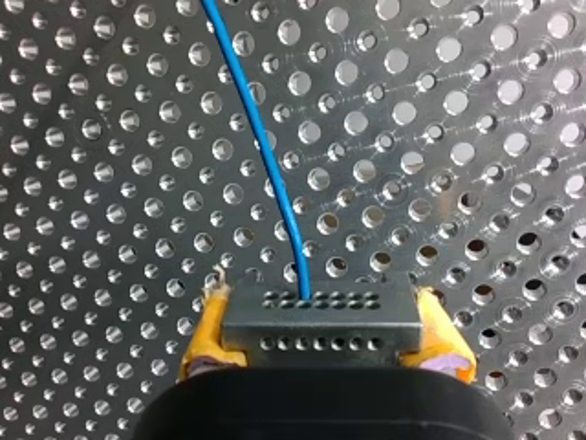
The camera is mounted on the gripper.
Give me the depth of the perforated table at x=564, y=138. About 0.209 meters.
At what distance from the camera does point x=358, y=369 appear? About 0.084 meters.
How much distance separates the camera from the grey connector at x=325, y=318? About 0.114 meters.
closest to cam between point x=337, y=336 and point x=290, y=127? Point x=337, y=336.
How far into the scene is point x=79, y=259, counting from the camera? About 0.275 meters.
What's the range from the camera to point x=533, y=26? About 0.202 meters.
